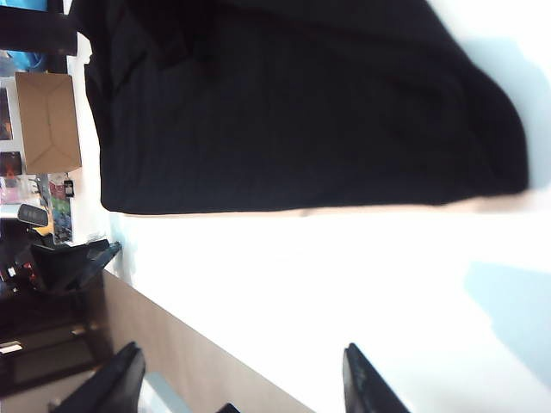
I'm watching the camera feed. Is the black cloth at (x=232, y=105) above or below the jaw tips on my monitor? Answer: above
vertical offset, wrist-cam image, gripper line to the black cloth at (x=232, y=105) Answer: 1.3 centimetres up
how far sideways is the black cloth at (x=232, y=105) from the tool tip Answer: 2.2 centimetres left
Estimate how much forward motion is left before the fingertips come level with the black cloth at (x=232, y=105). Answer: 16.1 centimetres
